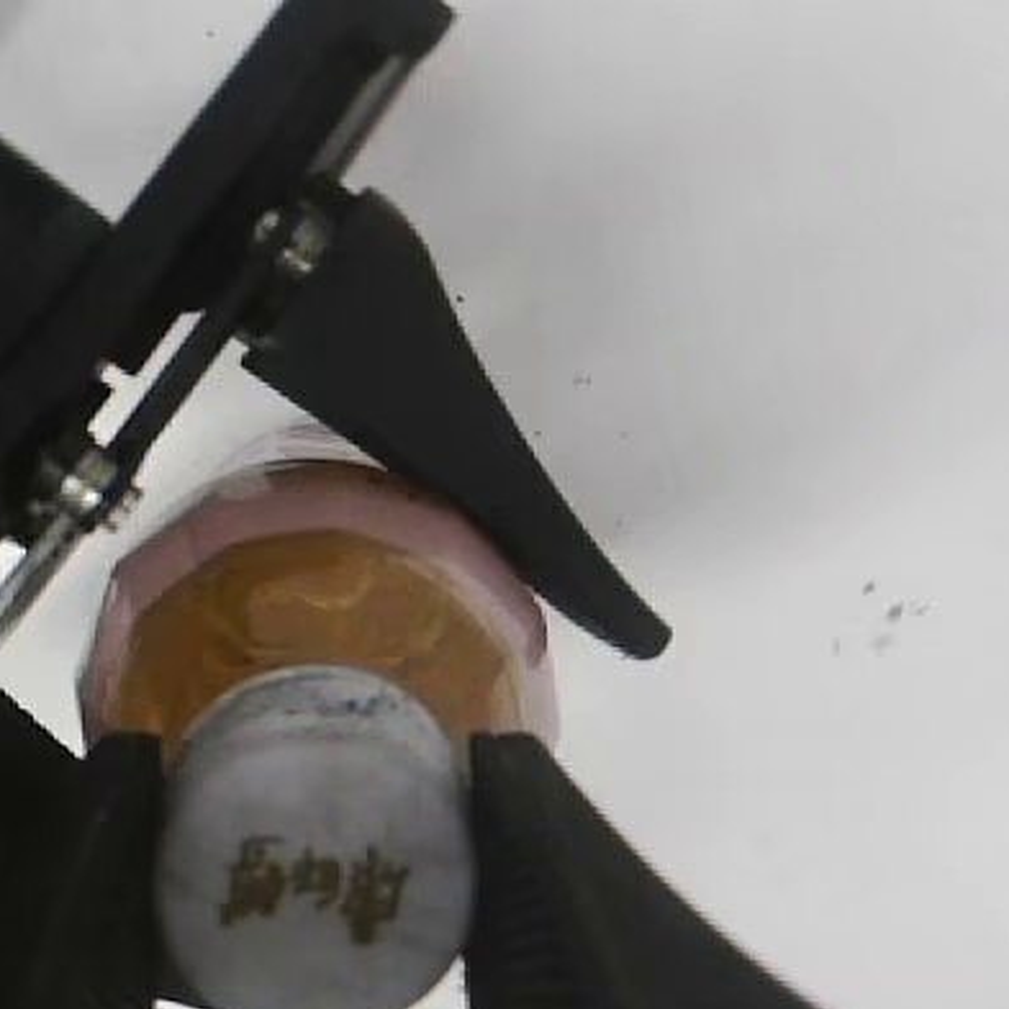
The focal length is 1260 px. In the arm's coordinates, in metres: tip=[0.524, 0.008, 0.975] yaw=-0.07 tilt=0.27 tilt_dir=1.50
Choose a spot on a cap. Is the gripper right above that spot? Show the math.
Cap: pixel (309, 881)
Where the gripper would land: (320, 833)
Gap right in the image ~ -0.001 m
Gap up in the image ~ 0.002 m
Image right, in the arm's axes = (cos(yaw), sin(yaw)) = (cos(-0.07), sin(-0.07)) = (0.998, -0.070)
Image up, in the arm's axes = (-sin(yaw), cos(yaw)) = (0.070, 0.998)
Move = gap right * image right + gap up * image up = -0.001 * (0.998, -0.070) + 0.002 * (0.070, 0.998) = (-0.001, 0.002) m
Goal = tip + move = (0.524, 0.008) + (-0.001, 0.002) = (0.523, 0.010) m
Length of the move = sqrt((-0.001)**2 + 0.002**2) = 0.002 m
Lined up (within 0.02 m)? 0.002 < 0.02, so yes
